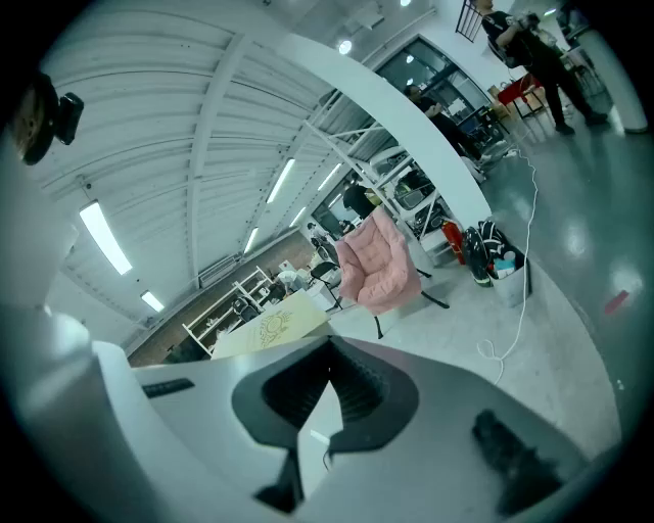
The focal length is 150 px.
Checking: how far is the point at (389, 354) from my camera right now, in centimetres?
That's 7.8 cm.
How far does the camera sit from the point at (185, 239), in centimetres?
About 244.8 cm from the camera.
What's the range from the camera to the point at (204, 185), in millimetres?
Close to 1989 mm.
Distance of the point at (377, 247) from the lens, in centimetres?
Estimated at 145.2 cm.
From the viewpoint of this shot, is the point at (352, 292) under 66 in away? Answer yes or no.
Yes.
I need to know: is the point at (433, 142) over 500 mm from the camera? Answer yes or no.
Yes.
